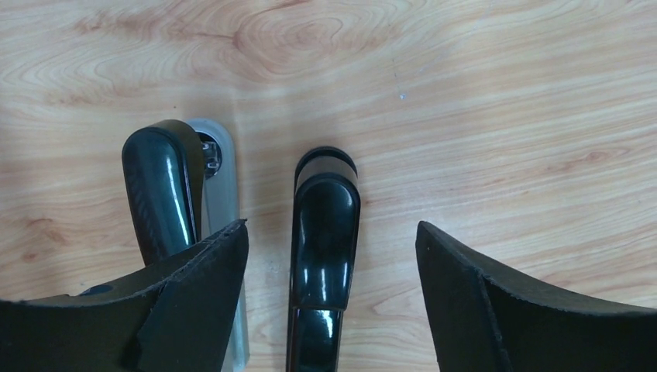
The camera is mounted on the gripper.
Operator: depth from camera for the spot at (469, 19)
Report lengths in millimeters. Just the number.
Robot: 195
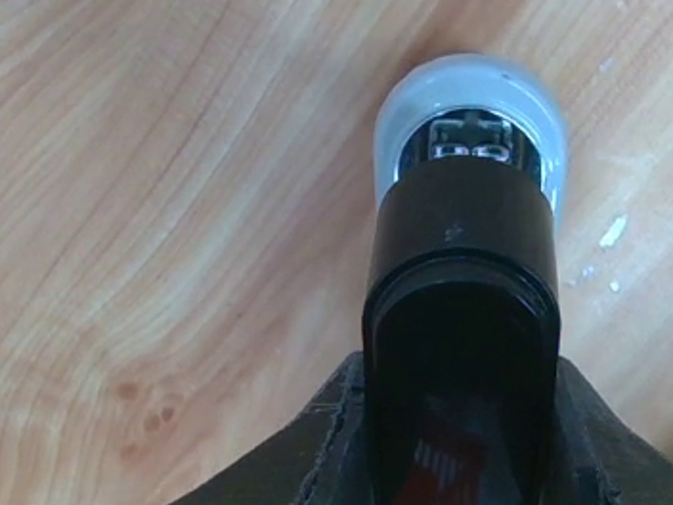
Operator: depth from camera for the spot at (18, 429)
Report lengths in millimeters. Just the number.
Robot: 226
